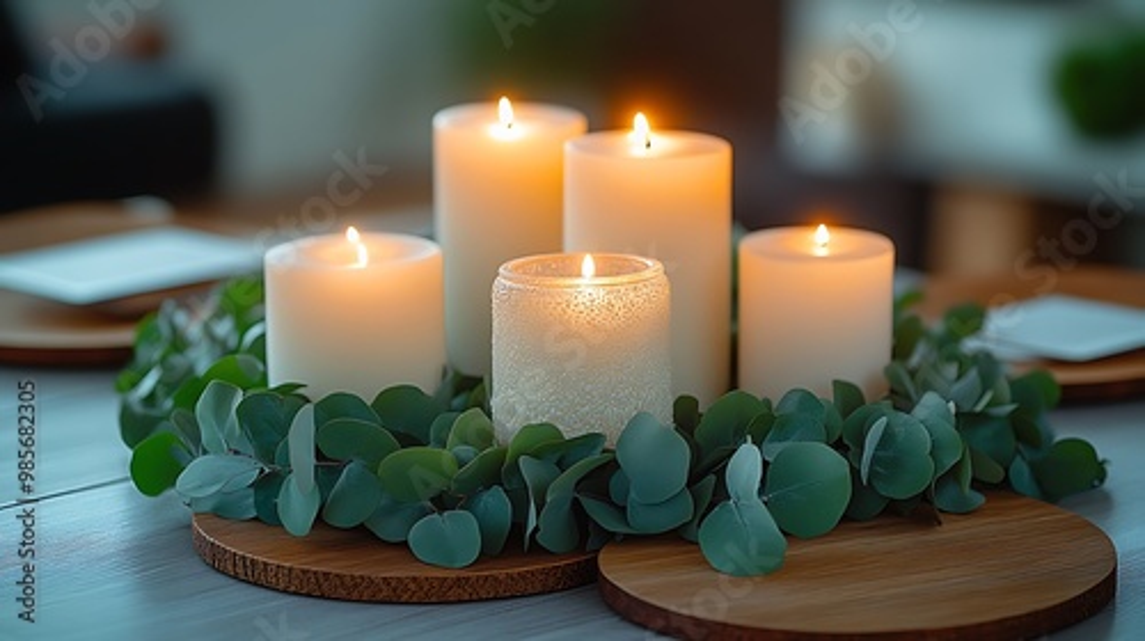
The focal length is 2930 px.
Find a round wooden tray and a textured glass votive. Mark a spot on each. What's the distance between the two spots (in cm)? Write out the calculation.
Round wooden tray: pixel (376, 566), depth ≈ 121.7 cm
Textured glass votive: pixel (580, 344), depth ≈ 124.8 cm
Difference across the image ≈ 12.5 cm
Depth difference = 124.8 − 121.7 = 3.1 cm
Distance = √(difference across the image² + depth difference²) = √(12.5² + 3.1²) = 12.9 cm
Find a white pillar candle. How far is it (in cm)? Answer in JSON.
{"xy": [665, 230], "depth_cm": 133.5}
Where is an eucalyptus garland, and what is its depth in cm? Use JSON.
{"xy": [578, 479], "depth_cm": 122.4}
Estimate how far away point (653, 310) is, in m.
1.257
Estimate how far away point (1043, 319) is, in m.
1.664
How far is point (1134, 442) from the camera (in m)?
1.449
